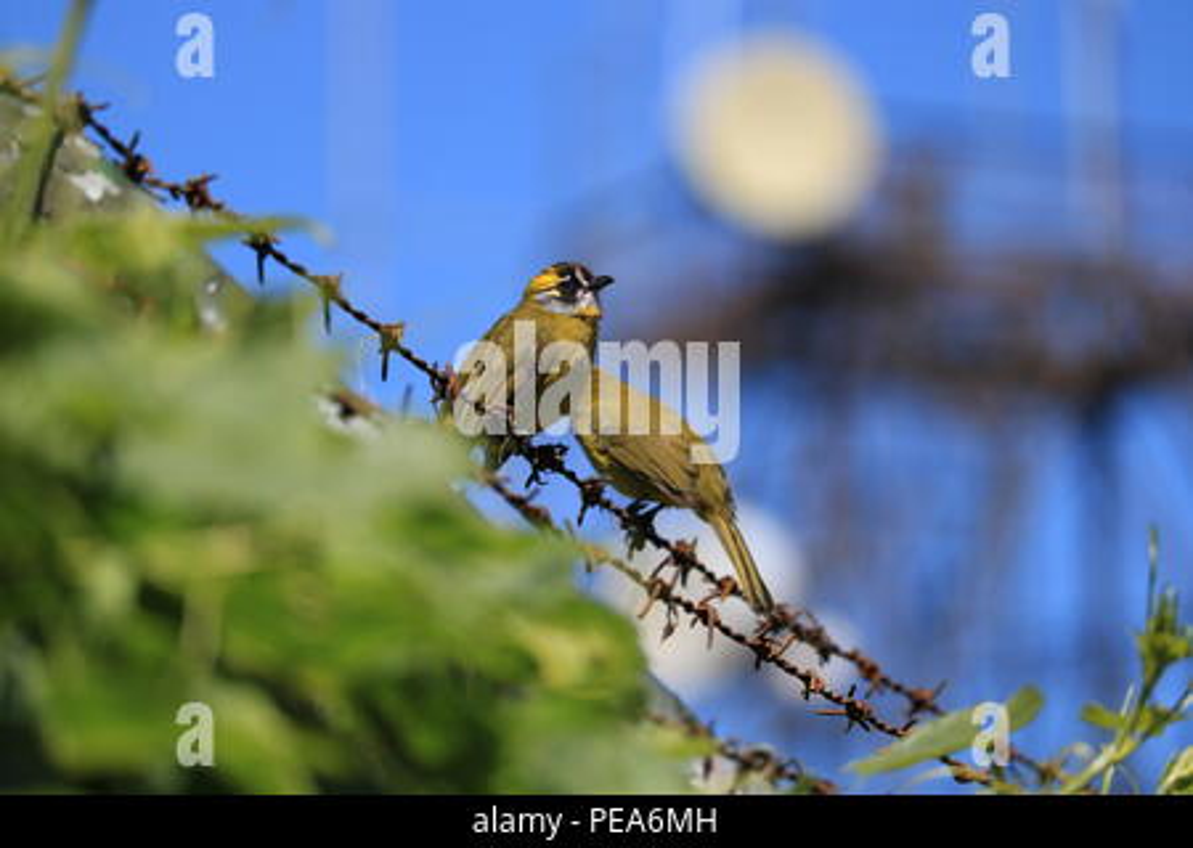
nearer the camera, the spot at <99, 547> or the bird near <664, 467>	spot at <99, 547>
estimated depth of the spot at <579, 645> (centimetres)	68
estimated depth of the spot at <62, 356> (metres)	0.64
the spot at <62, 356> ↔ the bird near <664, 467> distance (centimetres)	90
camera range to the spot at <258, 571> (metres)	0.65
